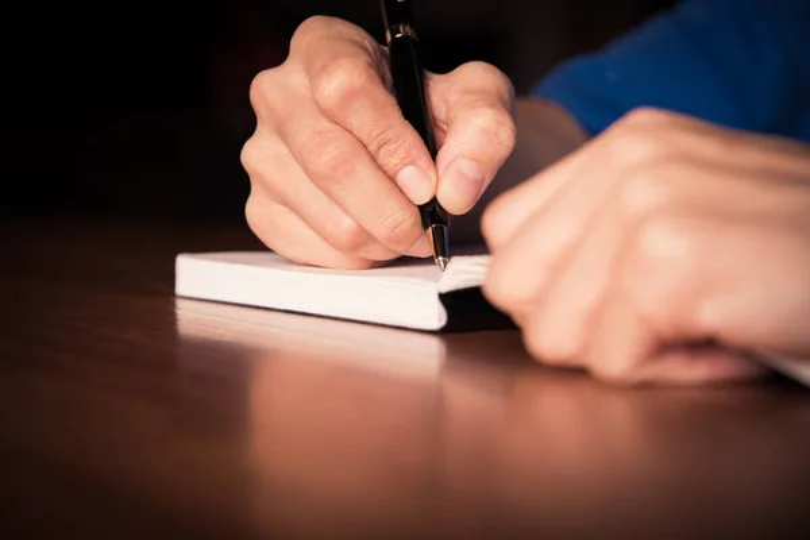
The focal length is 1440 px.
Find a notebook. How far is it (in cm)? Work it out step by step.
Position in the image: (347, 289)
Edge pixels: (177, 276), (509, 319)
Span in the image = sqrt((509 - 177)**2 + (319 - 276)**2) = 335 px
Actual span ~ 10.5 cm
Distance = focal length * actual span / span in the image = 1440 * 10.5 / 335 = 45.1 cm
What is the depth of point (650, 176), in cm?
35.1
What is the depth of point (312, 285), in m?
0.462
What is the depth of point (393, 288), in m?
0.429
